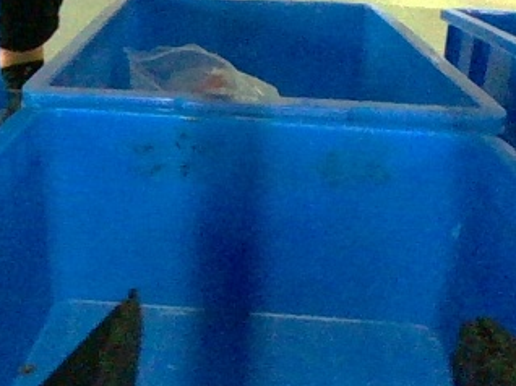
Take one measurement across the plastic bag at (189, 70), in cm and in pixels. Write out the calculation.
True span ~ 13.1 cm
Edges: (129, 67), (252, 75)
Apparent span = sqrt((252 - 129)**2 + (75 - 67)**2) = 123 px
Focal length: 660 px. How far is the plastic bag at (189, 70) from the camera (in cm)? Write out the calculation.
Depth = focal length * true span / apparent span = 660 * 13.1 / 123 = 70.3 cm
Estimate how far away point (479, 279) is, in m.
0.412
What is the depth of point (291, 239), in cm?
46.6
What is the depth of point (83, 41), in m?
0.611
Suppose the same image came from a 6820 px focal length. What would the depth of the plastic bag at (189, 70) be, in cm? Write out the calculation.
Depth = focal length * true span / apparent span = 6820 * 13.1 / 123 = 726.4 cm
